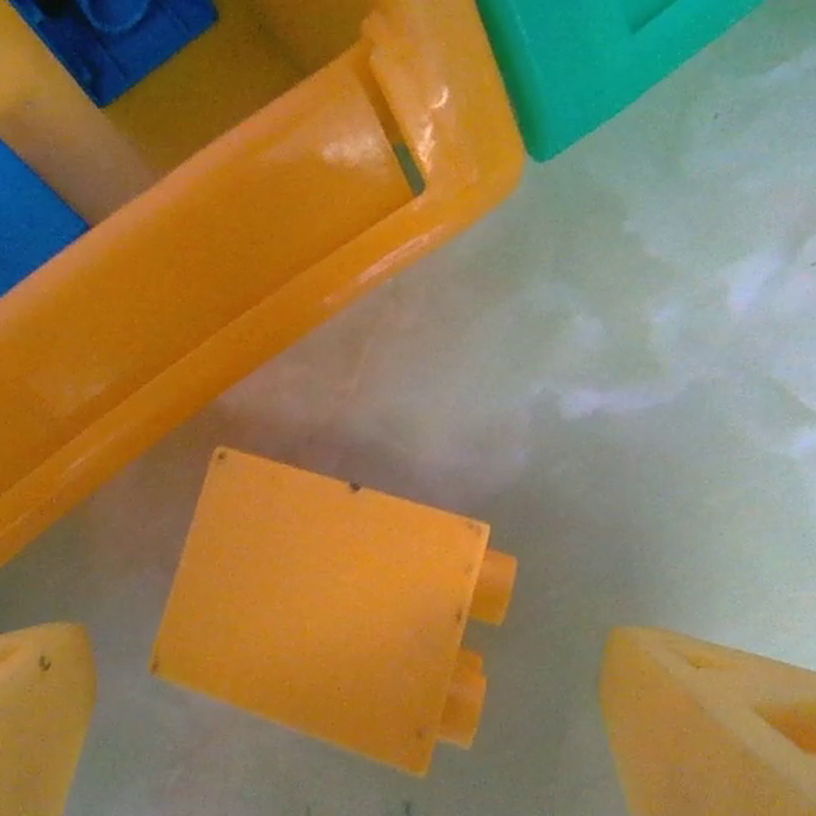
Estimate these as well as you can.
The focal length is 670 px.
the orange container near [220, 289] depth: 9cm
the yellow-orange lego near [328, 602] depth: 9cm
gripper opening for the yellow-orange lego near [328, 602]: 4cm
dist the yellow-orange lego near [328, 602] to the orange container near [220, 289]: 4cm
